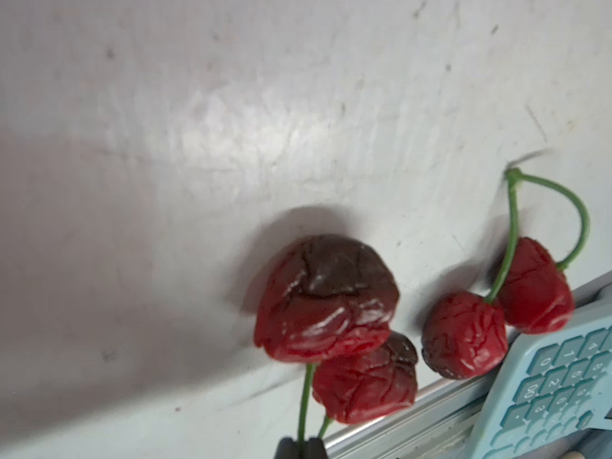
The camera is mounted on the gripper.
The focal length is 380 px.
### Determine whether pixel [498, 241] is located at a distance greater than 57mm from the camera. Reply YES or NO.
YES

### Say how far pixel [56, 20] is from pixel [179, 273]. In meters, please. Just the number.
0.044

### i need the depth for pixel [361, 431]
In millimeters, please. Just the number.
170

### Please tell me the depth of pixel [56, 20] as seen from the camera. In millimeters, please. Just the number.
48

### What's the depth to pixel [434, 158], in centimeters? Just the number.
9.5

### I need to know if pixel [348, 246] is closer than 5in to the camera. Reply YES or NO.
YES

